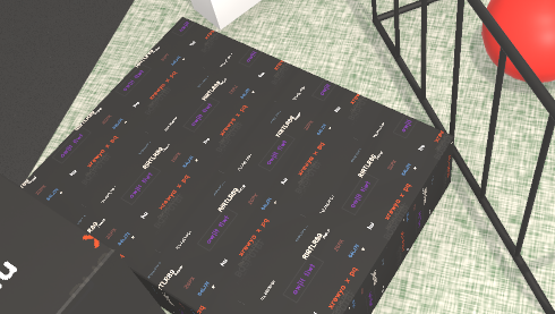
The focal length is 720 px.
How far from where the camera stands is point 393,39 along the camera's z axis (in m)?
0.560

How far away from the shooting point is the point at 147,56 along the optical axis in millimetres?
512

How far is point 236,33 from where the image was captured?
1.936 ft

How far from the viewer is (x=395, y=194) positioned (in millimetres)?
421

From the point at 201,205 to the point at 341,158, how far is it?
0.295 ft

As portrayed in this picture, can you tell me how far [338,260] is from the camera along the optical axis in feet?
1.327

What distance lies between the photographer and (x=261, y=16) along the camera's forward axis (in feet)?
1.956

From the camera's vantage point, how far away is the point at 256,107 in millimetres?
472

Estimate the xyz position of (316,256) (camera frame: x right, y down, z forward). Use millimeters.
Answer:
(22, 56, 408)

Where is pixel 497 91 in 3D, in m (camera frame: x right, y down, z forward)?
(0.116, -0.034, 0.369)

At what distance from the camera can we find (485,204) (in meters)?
0.464
